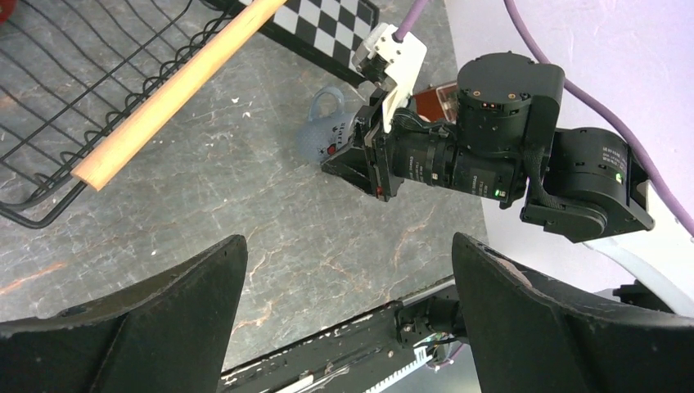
The camera is separated from the surface at column 299, row 119 by 21.9 inches.
Relative to the camera, the surface at column 368, row 374 sits at a depth of 22.7 inches.
Relative to the camera, the surface at column 288, row 149 sits at a depth of 21.2 inches.
The distance from the camera to the surface at column 675, row 65 comes out to 24.5 inches.
For the surface at column 430, row 277 versus the surface at column 2, row 184, closer to the camera is the surface at column 2, row 184.
The surface at column 673, row 211 sits 11.0 inches from the camera.
Between the surface at column 675, row 65 and the surface at column 299, row 119, the distance is 26.4 inches.
